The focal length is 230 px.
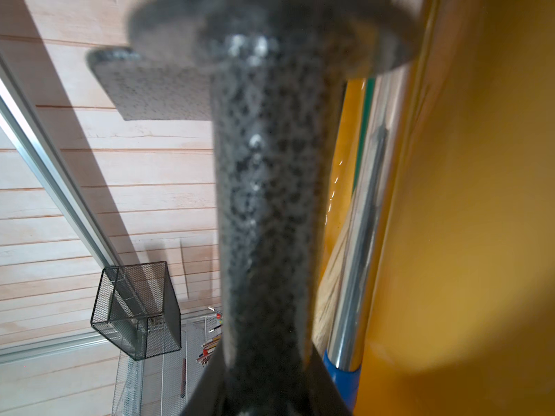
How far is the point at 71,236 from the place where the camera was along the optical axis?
18.55 inches

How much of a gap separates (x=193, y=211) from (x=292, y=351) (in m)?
0.486

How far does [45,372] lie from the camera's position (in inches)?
28.21

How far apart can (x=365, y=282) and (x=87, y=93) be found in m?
0.390

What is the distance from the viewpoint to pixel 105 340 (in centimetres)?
79.5

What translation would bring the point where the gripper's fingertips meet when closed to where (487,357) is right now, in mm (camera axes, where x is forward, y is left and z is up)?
(55, -133, -36)

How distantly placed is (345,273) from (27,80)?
41.7cm

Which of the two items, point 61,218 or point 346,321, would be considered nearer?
point 346,321

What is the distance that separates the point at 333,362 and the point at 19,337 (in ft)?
3.446

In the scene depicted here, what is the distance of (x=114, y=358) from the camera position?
78.0 centimetres

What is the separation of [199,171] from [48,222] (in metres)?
0.312

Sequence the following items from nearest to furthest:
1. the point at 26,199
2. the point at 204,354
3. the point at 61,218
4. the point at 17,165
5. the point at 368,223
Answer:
the point at 368,223 → the point at 17,165 → the point at 26,199 → the point at 61,218 → the point at 204,354

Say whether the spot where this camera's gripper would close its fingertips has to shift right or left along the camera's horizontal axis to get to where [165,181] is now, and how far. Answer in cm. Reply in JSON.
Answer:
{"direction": "left", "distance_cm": 20.9}

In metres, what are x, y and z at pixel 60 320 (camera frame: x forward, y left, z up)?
(0.692, 0.676, -0.327)

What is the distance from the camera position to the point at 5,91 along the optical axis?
23.0cm

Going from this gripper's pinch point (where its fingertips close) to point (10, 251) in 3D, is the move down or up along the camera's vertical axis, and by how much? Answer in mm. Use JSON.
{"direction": "down", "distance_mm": 36}

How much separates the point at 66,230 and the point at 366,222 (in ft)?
1.907

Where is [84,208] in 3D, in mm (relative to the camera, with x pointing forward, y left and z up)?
(378, 328, -1)

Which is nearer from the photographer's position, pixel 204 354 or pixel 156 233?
pixel 156 233

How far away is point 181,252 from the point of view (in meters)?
0.601

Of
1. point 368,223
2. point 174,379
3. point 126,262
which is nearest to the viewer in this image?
point 368,223

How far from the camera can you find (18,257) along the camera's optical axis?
0.475 meters

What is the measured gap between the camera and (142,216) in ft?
1.575

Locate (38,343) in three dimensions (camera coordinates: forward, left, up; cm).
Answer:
(73.5, 79.3, -41.9)

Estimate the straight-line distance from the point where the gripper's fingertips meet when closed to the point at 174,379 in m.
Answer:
0.864

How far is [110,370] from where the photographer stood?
0.760 metres

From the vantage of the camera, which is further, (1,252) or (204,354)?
(204,354)
